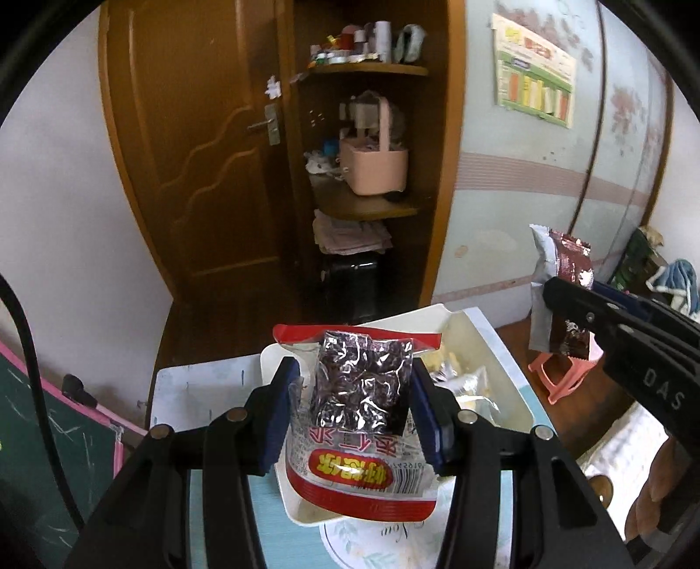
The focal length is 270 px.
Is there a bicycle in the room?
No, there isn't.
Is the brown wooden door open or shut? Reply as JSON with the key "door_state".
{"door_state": "shut"}
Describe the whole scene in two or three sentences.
A black gripper holds a clear plastic bag with red edges and dark contents above a white tray on a table, while a second gripper on the right holds a smaller brown and silver packet. Behind the table are a brown wooden door, corner shelves with assorted items, and pale sliding panels with a poster on them. A hand is visible at the right edge, and a dark green board with a pink frame is at the left.
The pink basket at pixel (374, 162) — depth?
Around 725 millimeters.
In this image, is pixel (388, 349) over 200 millimeters away from the camera? (yes/no)
No.
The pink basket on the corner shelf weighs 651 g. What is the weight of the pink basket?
651 g
